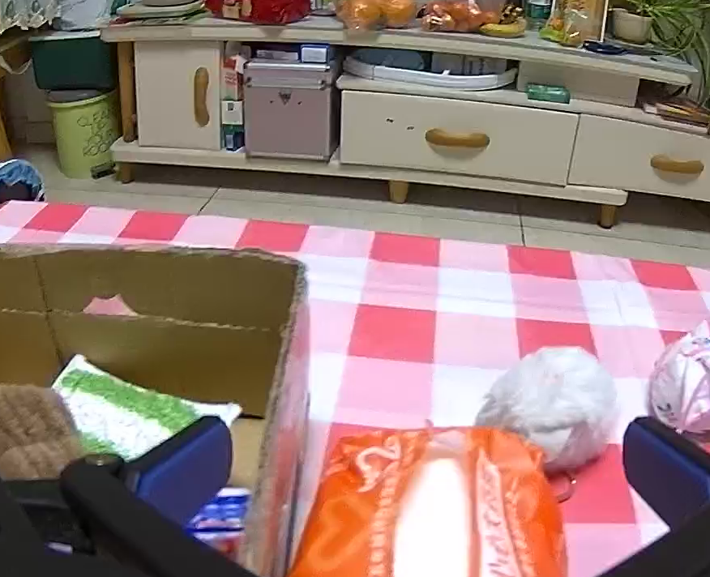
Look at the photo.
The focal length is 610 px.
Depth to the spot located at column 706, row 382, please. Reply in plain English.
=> Its depth is about 27.2cm.
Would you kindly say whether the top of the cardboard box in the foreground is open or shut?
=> It is open.
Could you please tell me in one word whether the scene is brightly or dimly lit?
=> Brightly
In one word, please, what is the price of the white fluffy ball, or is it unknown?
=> Unknown
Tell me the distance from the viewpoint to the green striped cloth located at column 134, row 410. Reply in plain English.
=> Looks like 24.3cm.
